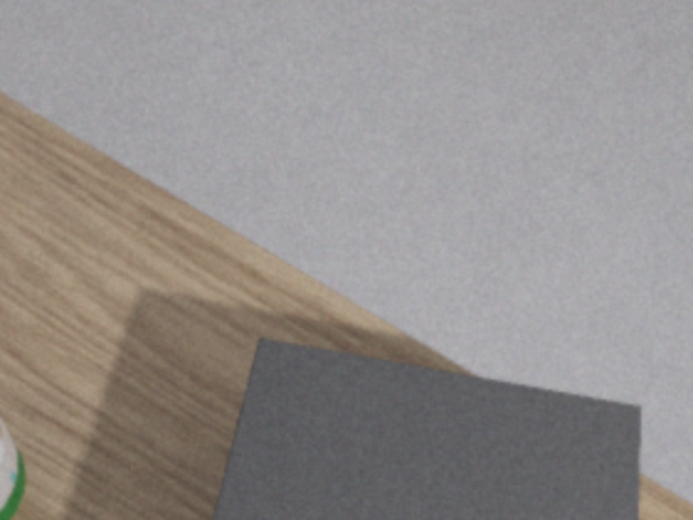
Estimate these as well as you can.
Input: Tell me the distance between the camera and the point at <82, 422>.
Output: Approx. 15.7 inches.
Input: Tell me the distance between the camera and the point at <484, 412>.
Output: Approx. 12.6 inches.
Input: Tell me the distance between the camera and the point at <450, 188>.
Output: Approx. 56.1 inches.
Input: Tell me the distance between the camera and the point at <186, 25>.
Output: Approx. 60.9 inches.
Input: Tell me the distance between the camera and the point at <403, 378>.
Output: Approx. 12.8 inches.
